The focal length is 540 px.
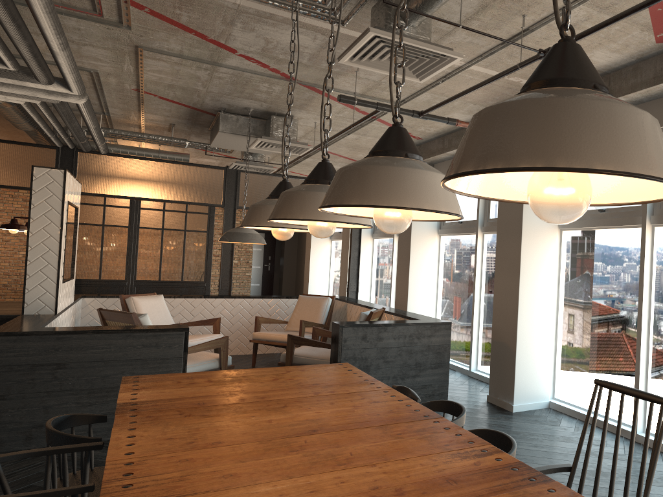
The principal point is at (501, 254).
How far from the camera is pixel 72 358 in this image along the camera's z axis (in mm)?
3885

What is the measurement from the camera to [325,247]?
12528 millimetres

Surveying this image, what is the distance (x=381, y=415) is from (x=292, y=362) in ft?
12.0

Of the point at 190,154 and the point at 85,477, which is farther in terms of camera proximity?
the point at 190,154

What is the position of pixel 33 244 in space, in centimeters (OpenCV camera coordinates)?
(-405, -8, 465)

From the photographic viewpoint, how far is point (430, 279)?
7.87m

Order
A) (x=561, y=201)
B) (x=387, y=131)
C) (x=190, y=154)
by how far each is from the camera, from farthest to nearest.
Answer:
(x=190, y=154), (x=387, y=131), (x=561, y=201)

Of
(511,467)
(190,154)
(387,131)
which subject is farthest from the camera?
(190,154)

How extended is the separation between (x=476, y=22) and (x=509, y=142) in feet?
11.1

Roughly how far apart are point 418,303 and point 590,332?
3268mm

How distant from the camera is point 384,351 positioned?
5.19 metres

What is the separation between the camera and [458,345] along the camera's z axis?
7.38 meters

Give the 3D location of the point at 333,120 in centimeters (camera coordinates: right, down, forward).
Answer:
(-204, -162, 652)

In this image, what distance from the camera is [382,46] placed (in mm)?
3263

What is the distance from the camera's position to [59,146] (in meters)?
7.04

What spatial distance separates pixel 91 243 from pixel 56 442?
300 inches

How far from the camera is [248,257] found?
1272cm

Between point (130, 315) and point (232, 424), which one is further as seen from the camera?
point (130, 315)

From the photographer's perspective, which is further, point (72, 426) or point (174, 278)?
point (174, 278)

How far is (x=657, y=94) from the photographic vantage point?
14.2 feet

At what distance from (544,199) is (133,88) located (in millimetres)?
6412

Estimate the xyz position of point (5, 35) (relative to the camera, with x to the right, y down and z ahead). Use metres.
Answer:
(-4.01, -1.76, 4.34)

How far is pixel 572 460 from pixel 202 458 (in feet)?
9.55
